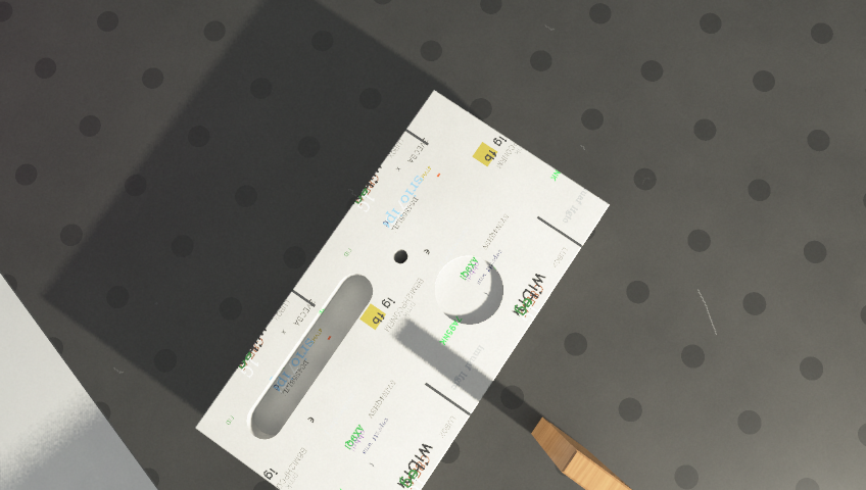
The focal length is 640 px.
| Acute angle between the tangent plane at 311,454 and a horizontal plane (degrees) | 0° |
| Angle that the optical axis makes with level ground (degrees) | 83° |
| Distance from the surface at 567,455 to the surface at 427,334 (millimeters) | 87 mm |
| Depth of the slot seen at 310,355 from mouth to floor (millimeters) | 12 mm |
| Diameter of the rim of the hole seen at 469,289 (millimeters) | 35 mm |
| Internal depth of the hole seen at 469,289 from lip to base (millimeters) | 3 mm |
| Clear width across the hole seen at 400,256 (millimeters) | 7 mm |
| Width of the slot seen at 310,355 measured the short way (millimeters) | 18 mm |
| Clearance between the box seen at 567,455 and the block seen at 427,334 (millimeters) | 40 mm |
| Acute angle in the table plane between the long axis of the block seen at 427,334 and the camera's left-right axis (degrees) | 56° |
